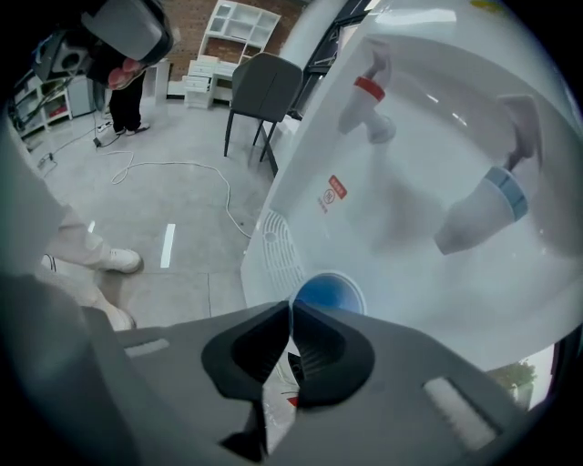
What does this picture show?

A dark gripper is at a cup with a blue inside, in front of a white dispenser with taps, in a room with a grey chair, white shelving and people standing nearby.

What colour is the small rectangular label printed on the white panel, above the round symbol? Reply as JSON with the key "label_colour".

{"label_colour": "red"}

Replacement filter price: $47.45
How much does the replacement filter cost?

$47.45

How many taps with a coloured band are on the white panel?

Two taps

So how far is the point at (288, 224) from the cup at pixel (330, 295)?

6.1 inches.

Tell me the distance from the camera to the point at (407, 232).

3.6 inches.

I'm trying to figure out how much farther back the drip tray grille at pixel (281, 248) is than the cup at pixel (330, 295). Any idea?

3.8 inches.

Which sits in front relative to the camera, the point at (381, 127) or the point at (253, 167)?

The point at (381, 127).

